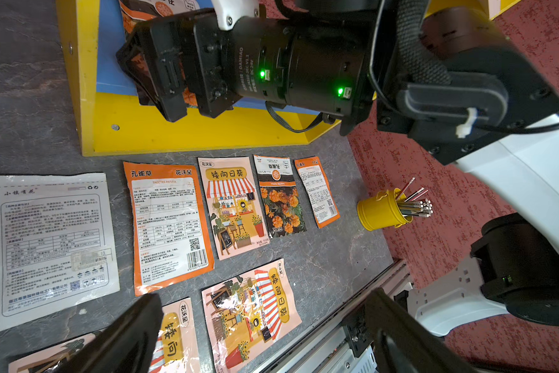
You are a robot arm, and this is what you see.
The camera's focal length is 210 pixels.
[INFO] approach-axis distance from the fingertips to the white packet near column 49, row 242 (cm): 12.2
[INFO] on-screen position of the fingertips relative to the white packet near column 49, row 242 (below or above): below
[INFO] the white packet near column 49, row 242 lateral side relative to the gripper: left
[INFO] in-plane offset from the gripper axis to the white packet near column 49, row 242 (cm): 23.8 left, 7.7 down
